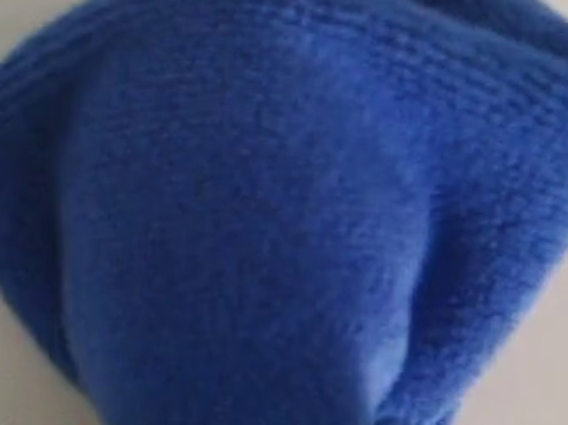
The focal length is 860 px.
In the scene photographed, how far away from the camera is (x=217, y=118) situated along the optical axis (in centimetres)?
8.7

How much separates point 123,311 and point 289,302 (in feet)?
0.054

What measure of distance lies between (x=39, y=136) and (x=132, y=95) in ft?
0.042

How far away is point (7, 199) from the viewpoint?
0.096m

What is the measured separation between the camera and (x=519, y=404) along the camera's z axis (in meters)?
0.130

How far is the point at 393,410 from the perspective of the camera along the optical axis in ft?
0.357

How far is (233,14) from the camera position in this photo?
88 mm

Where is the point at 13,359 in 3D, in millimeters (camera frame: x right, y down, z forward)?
(-37, 20, 115)

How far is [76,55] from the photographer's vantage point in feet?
0.299

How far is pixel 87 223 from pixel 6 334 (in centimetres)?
3.5

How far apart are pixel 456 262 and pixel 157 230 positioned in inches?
1.49

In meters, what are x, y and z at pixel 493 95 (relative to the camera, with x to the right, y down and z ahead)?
(0.023, -0.013, 0.097)

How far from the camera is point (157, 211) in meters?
0.086

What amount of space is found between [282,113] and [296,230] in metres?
0.012

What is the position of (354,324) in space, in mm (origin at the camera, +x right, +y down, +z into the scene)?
(7, 11, 88)

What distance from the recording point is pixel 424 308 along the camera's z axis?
106mm

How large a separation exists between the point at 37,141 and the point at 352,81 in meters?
0.035

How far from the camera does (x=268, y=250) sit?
8.6 centimetres
